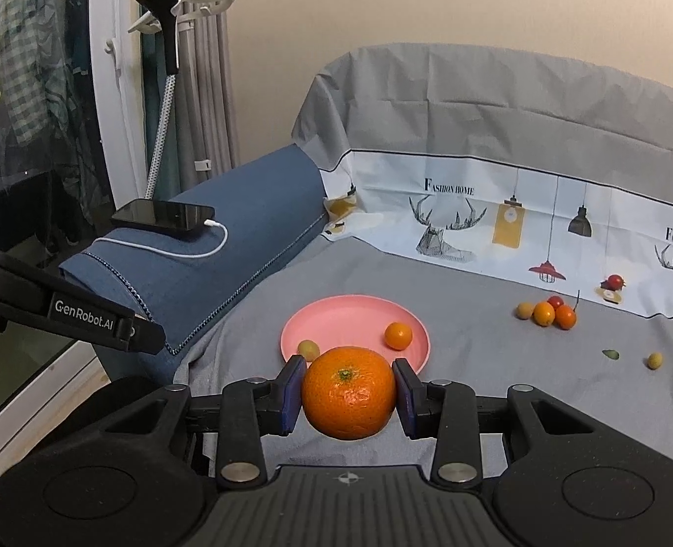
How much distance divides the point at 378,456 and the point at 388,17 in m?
0.993

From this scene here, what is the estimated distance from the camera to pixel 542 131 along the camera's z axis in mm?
665

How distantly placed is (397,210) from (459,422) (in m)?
0.810

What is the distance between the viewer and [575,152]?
0.651m

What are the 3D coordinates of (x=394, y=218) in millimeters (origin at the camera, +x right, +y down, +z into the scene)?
(133, -127, 842)

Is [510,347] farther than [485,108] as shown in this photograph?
No

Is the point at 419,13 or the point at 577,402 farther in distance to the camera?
the point at 419,13

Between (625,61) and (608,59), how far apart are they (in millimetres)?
49

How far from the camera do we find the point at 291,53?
0.985 metres

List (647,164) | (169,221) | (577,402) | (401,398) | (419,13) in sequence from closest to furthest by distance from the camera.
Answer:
(401,398) < (577,402) < (169,221) < (647,164) < (419,13)

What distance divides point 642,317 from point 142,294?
0.809 metres

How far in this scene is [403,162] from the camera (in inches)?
31.89

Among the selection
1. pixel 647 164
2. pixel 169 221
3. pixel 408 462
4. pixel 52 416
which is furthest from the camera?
pixel 52 416

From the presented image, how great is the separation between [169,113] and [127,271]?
1.964 feet

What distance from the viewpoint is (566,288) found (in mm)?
604

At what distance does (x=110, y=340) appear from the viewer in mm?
118

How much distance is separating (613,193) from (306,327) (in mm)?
711

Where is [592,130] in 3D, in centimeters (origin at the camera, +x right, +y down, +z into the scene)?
(55.8, -31.8, 62.3)

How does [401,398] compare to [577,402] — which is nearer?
[401,398]

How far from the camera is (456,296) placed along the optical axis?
23.91 inches

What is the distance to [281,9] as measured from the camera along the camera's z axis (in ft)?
3.005

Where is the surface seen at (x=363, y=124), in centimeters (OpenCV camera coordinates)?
(6.0, -34.4, 80.7)

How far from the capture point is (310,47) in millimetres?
950
